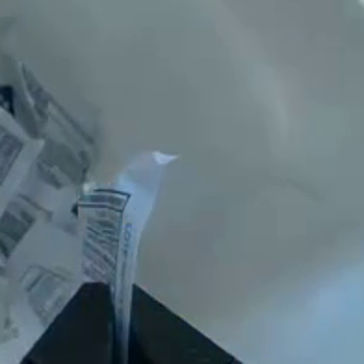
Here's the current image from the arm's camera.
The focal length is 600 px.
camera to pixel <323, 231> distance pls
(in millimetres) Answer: 198 mm.
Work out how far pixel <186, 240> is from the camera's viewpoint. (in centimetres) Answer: 18.5 cm.
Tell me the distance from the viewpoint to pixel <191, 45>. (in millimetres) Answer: 173 mm.
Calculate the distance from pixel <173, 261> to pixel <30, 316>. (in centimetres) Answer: 4.8 cm.
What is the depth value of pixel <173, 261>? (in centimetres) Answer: 18.3 cm.
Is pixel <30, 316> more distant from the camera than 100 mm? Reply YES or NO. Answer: YES.
